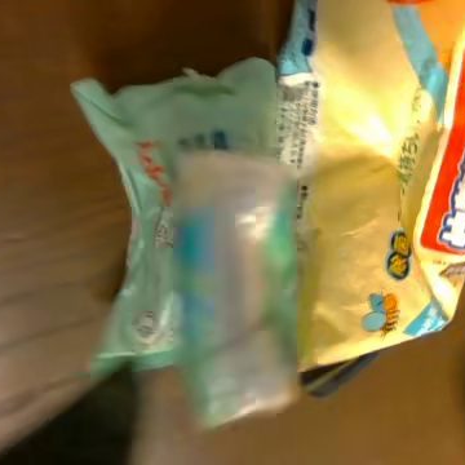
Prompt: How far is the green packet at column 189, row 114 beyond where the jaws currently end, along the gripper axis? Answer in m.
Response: That'd be 0.098 metres.

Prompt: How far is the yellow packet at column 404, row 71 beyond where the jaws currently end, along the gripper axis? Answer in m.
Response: That'd be 0.089 metres.

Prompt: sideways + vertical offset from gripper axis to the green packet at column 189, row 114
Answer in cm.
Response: You'd move 4.2 centimetres to the left and 4.4 centimetres up.

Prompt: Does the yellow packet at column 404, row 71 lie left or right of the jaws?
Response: For the yellow packet at column 404, row 71, it's right.

